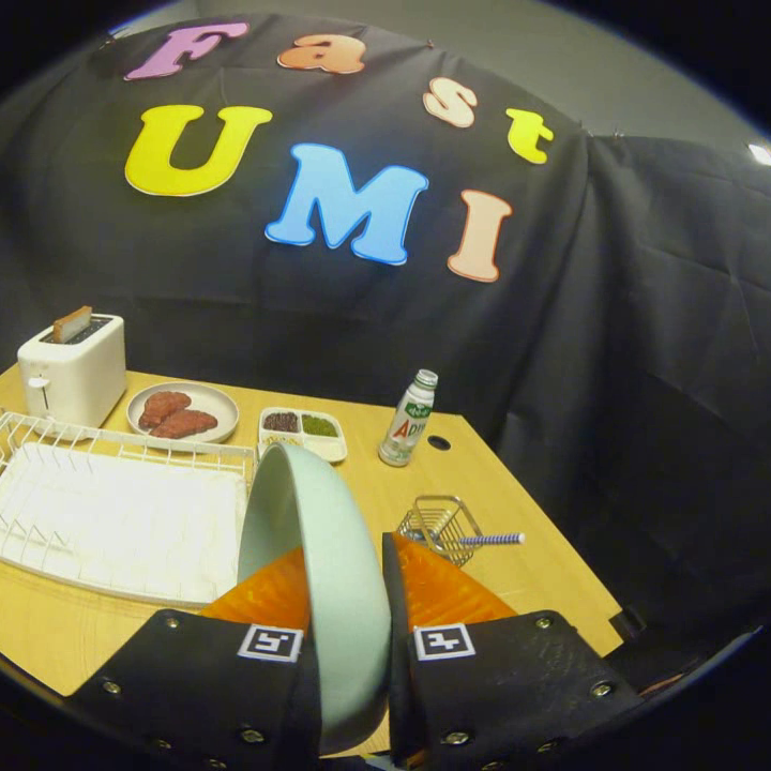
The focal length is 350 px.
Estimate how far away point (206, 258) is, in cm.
66.1
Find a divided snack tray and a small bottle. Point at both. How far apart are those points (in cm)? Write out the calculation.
Divided snack tray: pixel (324, 446), depth ~ 58.9 cm
Small bottle: pixel (414, 405), depth ~ 54.9 cm
Difference in the image plane ~ 16.7 cm
Depth difference = 58.9 - 54.9 = 4.0 cm
Total distance = sqrt(difference in the image plane**2 + depth difference**2) = sqrt(16.7**2 + 4.0**2) = 17.2 cm
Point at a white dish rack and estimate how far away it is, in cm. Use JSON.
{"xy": [101, 507], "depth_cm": 32.2}
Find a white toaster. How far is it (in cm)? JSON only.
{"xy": [72, 371], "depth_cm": 35.5}
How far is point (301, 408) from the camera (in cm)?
71.6
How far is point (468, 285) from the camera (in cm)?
88.9
